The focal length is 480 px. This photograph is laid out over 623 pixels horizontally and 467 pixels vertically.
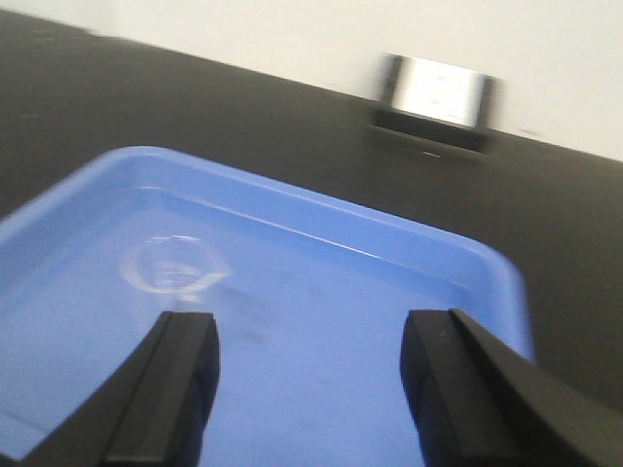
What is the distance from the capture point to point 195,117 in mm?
541

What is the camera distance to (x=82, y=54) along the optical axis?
0.66m

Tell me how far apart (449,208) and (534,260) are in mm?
90

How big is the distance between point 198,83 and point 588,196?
482 mm

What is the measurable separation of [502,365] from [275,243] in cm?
30.6

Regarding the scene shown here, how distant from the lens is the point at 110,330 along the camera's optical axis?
298 millimetres

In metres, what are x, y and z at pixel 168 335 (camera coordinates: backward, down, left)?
(-0.097, 0.023, 0.028)

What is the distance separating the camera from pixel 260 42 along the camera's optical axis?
0.69m

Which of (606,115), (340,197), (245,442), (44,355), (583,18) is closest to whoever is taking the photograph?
(245,442)

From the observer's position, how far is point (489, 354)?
88 mm

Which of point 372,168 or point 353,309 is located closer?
point 353,309

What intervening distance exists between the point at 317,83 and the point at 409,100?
6.05 inches

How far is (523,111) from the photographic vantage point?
64.1 centimetres

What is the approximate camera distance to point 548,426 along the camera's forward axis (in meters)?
0.07

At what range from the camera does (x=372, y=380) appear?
29.6cm

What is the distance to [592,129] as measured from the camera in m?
0.63

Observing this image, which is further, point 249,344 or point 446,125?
point 446,125

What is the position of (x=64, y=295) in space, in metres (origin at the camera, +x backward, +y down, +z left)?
(-0.313, 0.049, 0.157)

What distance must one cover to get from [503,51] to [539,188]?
0.627ft

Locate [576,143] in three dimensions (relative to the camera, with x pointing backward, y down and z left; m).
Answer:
(-0.642, -0.100, -0.350)

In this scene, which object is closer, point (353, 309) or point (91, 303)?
point (91, 303)

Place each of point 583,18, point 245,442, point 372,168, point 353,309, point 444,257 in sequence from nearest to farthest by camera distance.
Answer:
point 245,442, point 353,309, point 444,257, point 372,168, point 583,18

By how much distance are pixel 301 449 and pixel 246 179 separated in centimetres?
21.3
